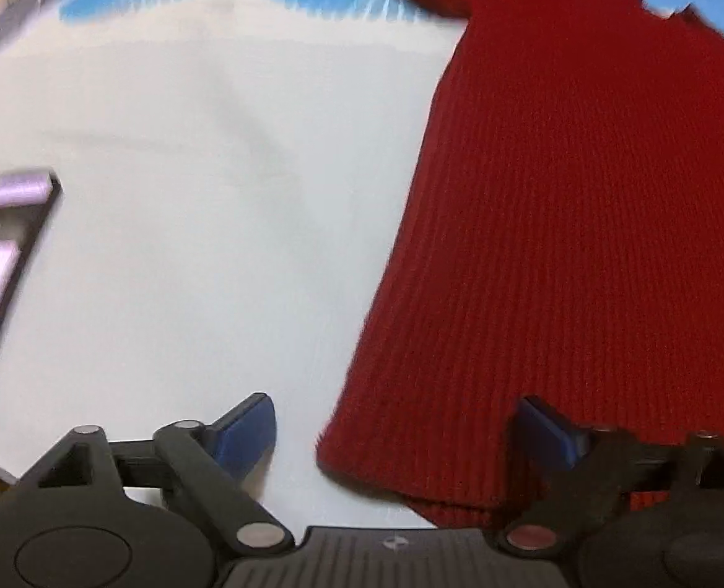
### Compared with the surface at (419, 94), is the surface at (207, 288) closer to the camera? Answer in JSON.
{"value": true}

### Tell me the distance between the surface at (207, 288) and the surface at (212, 18). I need it in centimetres. A rough figure will do. Answer in JSON.
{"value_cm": 31}

### How far off is the surface at (212, 18) from whoever took this picture in centimetres? A rough figure will do. Answer in JSON.
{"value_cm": 37}

